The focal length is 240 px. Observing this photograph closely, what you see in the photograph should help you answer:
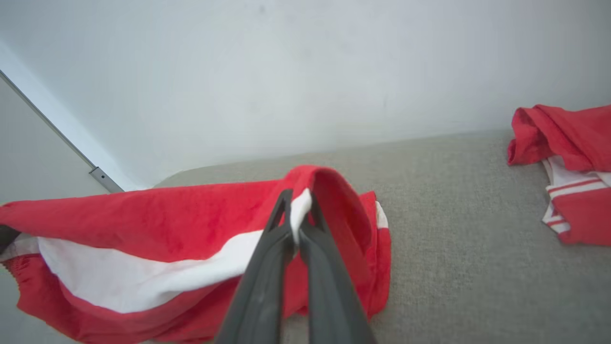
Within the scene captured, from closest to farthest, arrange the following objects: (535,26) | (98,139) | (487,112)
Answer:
(535,26), (487,112), (98,139)

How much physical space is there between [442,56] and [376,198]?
0.973ft

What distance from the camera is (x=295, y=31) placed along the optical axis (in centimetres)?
42.7

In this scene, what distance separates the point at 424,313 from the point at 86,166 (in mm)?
1220

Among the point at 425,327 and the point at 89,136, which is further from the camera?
the point at 89,136

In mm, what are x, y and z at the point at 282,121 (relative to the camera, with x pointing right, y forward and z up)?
(-57, 558, 163)

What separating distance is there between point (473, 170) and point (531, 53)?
0.863 feet

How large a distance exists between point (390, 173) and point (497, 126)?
0.292 metres

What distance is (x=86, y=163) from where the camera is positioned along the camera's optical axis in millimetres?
906

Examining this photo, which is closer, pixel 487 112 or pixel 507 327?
pixel 507 327

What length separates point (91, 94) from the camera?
690 millimetres

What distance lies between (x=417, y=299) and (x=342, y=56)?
0.415 meters

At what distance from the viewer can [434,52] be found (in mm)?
383

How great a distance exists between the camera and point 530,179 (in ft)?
0.722

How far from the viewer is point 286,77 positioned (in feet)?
1.600

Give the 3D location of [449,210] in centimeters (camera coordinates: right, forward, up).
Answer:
(13.7, 22.4, -2.0)

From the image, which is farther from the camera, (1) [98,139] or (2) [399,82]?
(1) [98,139]

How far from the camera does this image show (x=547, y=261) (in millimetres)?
164

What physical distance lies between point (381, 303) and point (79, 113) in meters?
1.071

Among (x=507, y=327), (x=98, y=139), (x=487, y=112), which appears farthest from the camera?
(x=98, y=139)

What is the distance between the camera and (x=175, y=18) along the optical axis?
473mm

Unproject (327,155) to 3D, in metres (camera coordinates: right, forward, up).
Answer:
(0.035, 0.389, 0.057)

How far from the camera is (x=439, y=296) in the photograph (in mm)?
172
